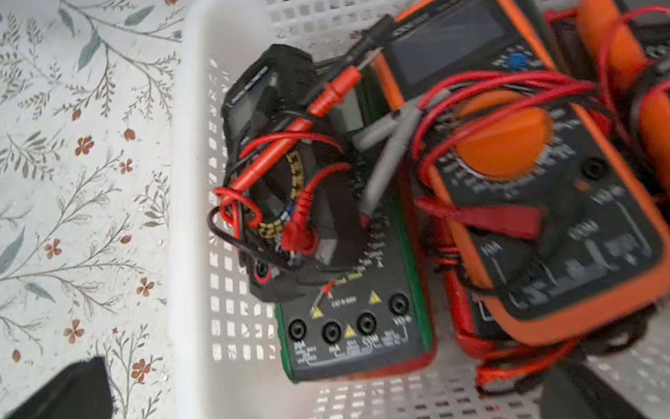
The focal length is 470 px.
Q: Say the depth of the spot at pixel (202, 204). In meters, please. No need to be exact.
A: About 0.25 meters.
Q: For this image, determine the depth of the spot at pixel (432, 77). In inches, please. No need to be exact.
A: About 10 inches.
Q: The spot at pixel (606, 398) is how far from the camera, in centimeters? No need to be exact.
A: About 9 centimeters.
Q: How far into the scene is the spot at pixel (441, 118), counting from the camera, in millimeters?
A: About 239 millimeters.
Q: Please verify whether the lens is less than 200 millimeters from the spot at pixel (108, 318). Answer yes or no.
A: No.
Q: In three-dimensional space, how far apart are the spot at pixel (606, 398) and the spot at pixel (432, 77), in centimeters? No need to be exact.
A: About 20 centimeters.
